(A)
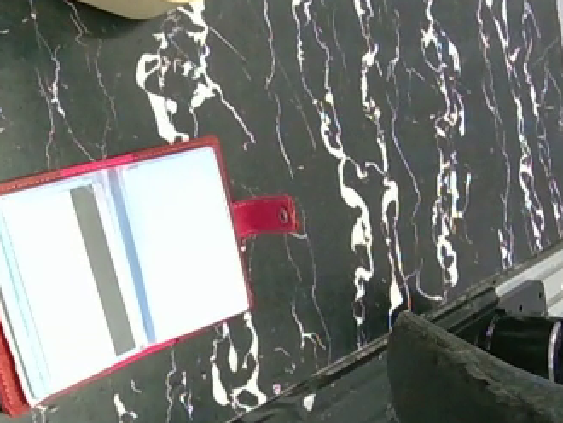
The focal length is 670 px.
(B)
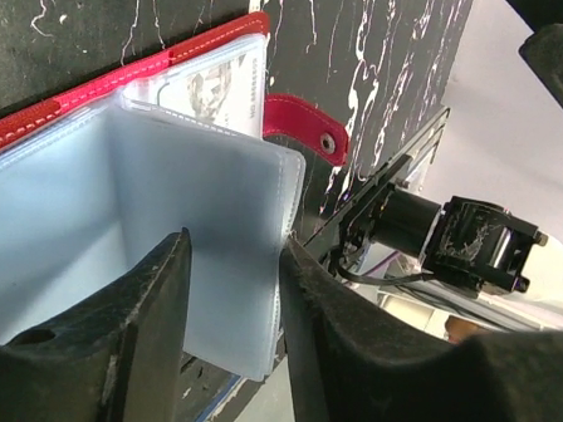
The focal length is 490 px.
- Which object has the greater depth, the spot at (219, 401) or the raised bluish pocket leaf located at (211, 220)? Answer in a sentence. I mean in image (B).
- As for the spot at (219, 401) and the raised bluish pocket leaf located at (211, 220), the farther away is the spot at (219, 401).
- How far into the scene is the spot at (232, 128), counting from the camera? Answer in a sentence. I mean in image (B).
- The camera sees the spot at (232, 128) at a depth of 7.4 in.
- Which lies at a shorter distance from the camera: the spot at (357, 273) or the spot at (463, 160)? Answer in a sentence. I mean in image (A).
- Looking at the spot at (357, 273) and the spot at (463, 160), the camera sits closer to the spot at (357, 273).
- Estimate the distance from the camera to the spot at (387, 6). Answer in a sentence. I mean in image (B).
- The estimated depth of the spot at (387, 6) from the camera is 13.2 in.
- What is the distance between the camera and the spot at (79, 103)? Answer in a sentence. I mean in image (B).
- The range from the camera to the spot at (79, 103) is 5.0 in.
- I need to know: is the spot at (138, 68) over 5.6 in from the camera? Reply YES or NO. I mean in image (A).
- YES
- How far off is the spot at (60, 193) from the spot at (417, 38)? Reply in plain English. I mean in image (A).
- Straight-line distance, the spot at (417, 38) to the spot at (60, 193): 13.5 in.
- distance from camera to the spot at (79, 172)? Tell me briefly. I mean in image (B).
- The spot at (79, 172) is at a depth of 5.1 in.
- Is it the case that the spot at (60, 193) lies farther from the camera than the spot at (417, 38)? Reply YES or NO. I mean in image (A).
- NO
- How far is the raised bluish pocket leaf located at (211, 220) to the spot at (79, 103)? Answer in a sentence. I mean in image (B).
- The 3D distance between the raised bluish pocket leaf located at (211, 220) and the spot at (79, 103) comes to 1.9 in.
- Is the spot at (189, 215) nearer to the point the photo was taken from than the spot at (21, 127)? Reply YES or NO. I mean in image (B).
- NO
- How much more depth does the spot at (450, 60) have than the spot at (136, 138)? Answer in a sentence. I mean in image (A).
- The spot at (450, 60) sits deeper in the scene than the spot at (136, 138), by 9.0 in.
